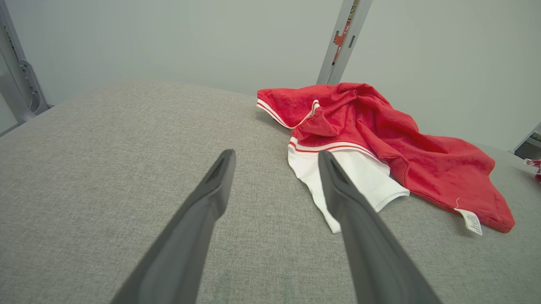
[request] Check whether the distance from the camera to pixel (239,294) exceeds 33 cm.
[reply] no
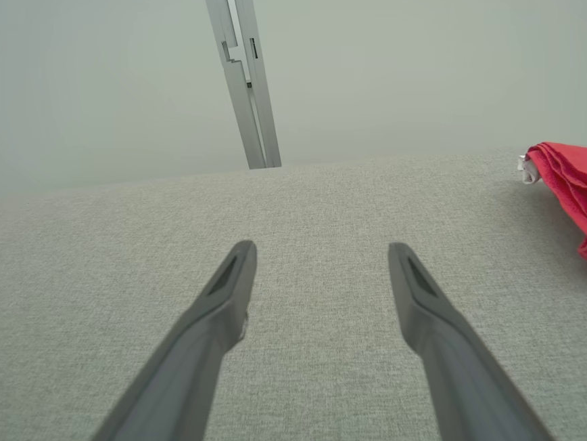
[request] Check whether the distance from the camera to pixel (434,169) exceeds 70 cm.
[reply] no
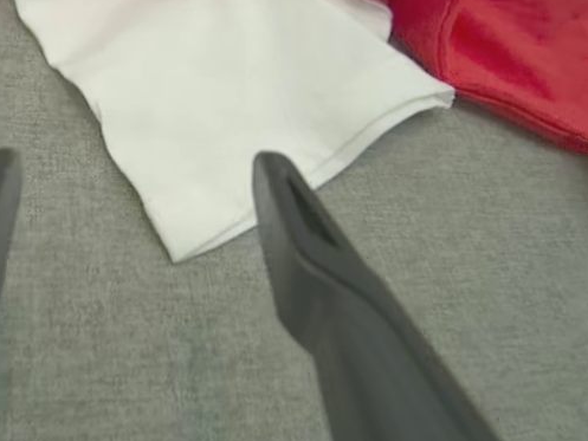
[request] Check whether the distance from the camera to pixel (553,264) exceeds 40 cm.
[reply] no
